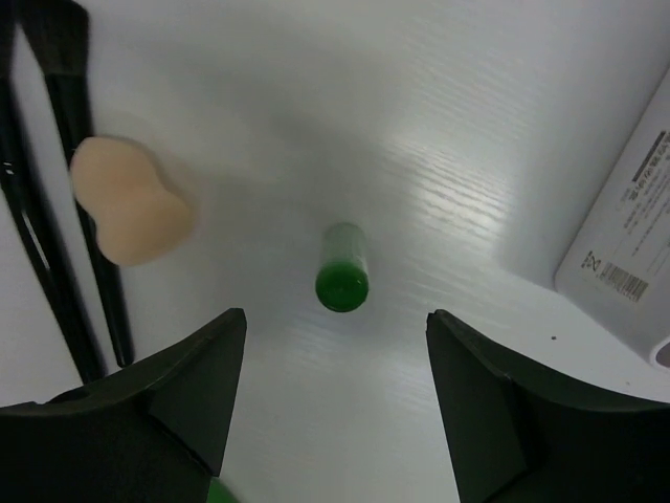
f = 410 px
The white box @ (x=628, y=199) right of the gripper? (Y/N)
Y.
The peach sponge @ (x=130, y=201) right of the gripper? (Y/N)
N.
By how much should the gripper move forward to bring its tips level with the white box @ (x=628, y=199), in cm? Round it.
5 cm.
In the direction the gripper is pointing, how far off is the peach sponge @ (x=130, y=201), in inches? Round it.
2 in.
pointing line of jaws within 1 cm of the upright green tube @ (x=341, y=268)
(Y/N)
N.
